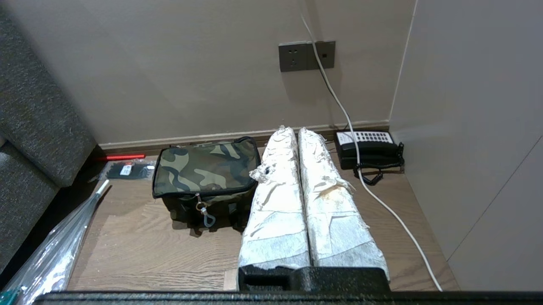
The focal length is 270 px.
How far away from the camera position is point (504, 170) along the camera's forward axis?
1.678 feet

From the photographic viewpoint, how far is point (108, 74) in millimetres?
891

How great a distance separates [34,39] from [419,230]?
1.255 metres

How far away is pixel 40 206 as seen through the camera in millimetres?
823

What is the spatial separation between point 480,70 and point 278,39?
1.688 ft

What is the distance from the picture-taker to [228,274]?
2.442 feet

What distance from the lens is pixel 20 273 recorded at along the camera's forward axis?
0.735 meters

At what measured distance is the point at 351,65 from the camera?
34.77 inches

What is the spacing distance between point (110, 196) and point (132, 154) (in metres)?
0.199

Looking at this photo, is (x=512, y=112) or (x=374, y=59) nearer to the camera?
(x=512, y=112)

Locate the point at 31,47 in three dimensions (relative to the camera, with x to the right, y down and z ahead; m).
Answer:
(-0.723, -0.318, 0.813)

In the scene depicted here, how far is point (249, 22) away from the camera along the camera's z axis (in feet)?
2.573

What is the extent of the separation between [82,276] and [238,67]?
77.1 centimetres

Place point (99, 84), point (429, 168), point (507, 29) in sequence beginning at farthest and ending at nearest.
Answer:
point (99, 84) → point (429, 168) → point (507, 29)

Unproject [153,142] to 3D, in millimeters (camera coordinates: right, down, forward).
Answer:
(-474, -46, 1087)

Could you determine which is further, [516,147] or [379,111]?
[379,111]

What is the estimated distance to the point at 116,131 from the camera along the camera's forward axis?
1.055m

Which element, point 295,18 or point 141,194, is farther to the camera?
point 141,194

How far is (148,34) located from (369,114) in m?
0.783

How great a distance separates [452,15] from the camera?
618mm

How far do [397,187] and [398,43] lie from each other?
452mm

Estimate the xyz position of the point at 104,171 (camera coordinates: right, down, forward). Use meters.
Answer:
(-0.664, 0.070, 1.077)

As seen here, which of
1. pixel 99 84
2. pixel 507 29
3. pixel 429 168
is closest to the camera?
pixel 507 29
